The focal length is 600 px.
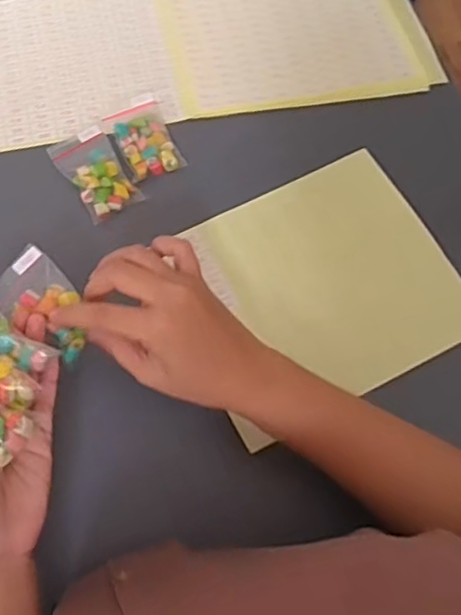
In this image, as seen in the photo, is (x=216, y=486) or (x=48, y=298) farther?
(x=216, y=486)

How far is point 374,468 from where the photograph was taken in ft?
1.218

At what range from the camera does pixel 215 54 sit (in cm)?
54.0

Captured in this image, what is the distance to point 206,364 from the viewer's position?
36.0 cm

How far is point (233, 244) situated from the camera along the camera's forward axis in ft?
1.574

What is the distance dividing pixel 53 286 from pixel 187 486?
17.6 centimetres

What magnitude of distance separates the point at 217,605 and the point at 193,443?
0.172 m

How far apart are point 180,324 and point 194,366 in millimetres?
26

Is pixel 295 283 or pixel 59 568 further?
pixel 295 283

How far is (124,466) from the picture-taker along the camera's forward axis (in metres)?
0.436

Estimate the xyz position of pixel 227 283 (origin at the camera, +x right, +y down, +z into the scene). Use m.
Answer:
(-0.007, -0.021, 0.475)

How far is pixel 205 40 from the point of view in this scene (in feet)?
1.778

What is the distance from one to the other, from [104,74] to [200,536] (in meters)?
0.381

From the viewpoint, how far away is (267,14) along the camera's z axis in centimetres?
56.6

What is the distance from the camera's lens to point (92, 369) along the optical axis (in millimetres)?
429

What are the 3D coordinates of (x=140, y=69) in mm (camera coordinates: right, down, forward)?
(-81, -215, 519)

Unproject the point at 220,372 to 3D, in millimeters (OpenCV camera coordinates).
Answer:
(-9, 35, 363)

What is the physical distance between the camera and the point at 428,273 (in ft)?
1.652

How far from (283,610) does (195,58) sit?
43.8 centimetres

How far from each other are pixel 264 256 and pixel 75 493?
22.4cm

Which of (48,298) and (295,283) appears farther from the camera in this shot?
(295,283)
